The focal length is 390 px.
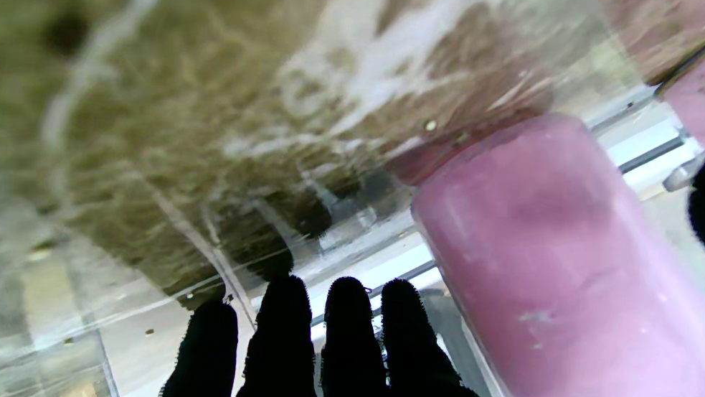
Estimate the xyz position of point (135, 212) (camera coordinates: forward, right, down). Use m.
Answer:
(0.063, -0.034, 0.002)

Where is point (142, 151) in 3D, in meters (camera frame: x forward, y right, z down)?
(0.049, -0.026, -0.006)

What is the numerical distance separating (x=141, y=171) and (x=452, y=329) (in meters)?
0.365

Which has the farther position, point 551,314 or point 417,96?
point 551,314

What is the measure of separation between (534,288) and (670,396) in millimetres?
37

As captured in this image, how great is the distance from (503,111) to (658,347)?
0.215 ft

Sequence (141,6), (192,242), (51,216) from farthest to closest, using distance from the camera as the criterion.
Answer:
(192,242)
(51,216)
(141,6)

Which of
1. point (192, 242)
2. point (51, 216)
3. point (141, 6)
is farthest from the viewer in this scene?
point (192, 242)

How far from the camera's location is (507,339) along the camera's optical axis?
0.101 m

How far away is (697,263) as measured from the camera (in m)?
0.302

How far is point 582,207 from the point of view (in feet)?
0.318

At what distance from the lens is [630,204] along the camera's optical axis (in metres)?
0.099

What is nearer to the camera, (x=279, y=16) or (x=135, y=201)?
(x=279, y=16)

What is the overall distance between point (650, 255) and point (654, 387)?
0.100 ft

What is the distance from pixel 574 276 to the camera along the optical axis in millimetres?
94

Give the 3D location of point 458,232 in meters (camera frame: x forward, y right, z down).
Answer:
(0.106, 0.029, 0.009)

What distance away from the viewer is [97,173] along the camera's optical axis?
0.049 m

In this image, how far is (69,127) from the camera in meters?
0.040

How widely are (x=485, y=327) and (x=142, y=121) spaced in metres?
0.096

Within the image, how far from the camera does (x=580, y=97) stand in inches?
4.29

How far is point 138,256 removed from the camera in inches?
3.11

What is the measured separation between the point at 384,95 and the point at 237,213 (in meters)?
0.039

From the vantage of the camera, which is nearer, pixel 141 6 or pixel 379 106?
pixel 141 6
